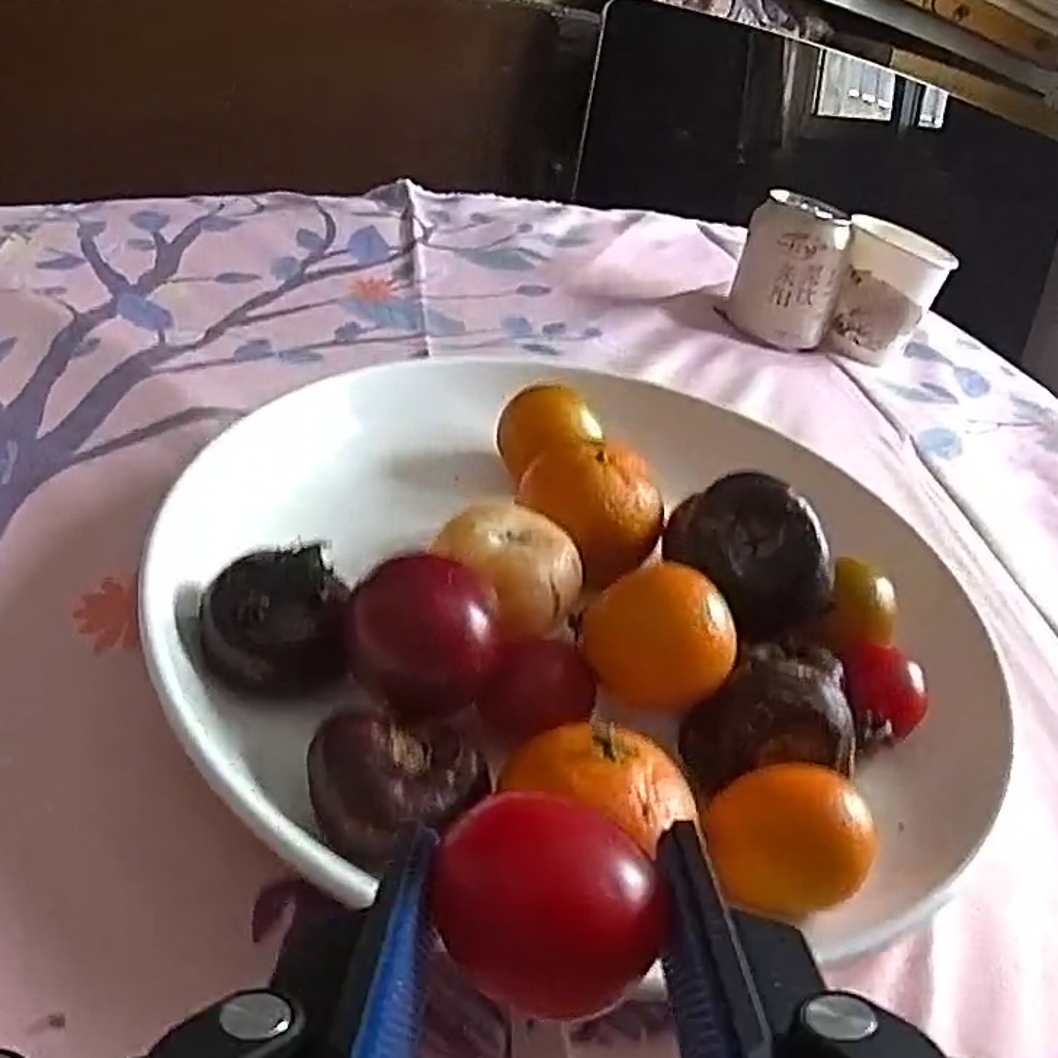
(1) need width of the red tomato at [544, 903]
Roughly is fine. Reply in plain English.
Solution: The breadth of the red tomato at [544, 903] is about 0.03 meters.
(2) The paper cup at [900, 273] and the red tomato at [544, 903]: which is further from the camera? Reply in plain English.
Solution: Of the paper cup at [900, 273] and the red tomato at [544, 903], the one with the larger depth is the paper cup.
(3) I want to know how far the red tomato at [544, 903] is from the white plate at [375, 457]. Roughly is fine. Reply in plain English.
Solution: The 3D distance between the red tomato at [544, 903] and the white plate at [375, 457] comes to 0.23 meters.
